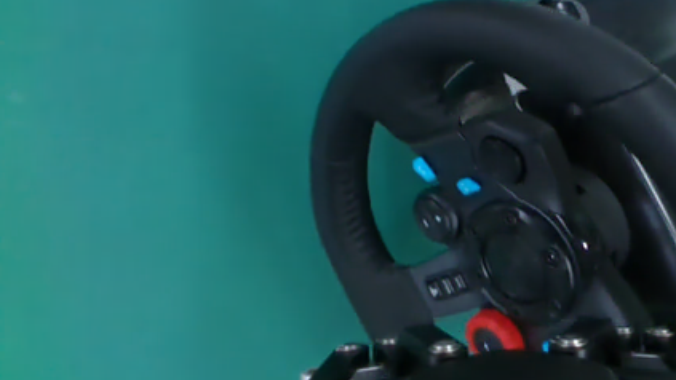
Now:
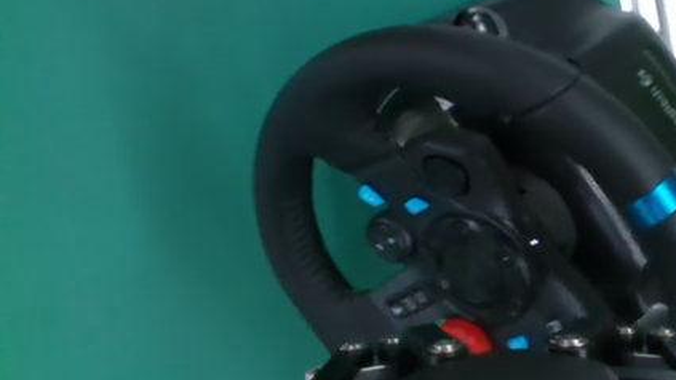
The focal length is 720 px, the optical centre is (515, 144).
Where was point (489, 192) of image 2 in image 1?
[545, 184]
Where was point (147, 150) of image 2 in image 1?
[218, 93]
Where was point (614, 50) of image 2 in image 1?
out of view
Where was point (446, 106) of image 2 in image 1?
[516, 89]
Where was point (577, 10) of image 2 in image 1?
[667, 14]
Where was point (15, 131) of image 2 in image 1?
[96, 54]
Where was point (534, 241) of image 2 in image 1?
[584, 244]
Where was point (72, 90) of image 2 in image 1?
[157, 23]
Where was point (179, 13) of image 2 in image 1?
out of view
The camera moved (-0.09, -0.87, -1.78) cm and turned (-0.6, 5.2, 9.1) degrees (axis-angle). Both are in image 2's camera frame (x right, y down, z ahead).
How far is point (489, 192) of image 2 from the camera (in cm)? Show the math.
Match in image 1: (545, 184)
Lens distortion: small
Without the rotation = (545, 184) rotated by (0.6, -5.2, -9.1) degrees = (485, 176)
Parallax in y = 176 − 192 = -16 px
Pixels from centre = 176 − 144 = 32 px
Depth = (focal length × move down − pixels from centre × move ahead) ÷ parallax = (720 × (-0.87) − 32 × (-1.78)) ÷ (-16) = (-626.4 − (-56.96)) ÷ (-16) = -569.44 ÷ (-16) = 35.6 cm
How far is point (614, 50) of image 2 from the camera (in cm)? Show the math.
Match in image 1: out of view, so can't triangulate
Estimated depth ≈ 47.0 cm
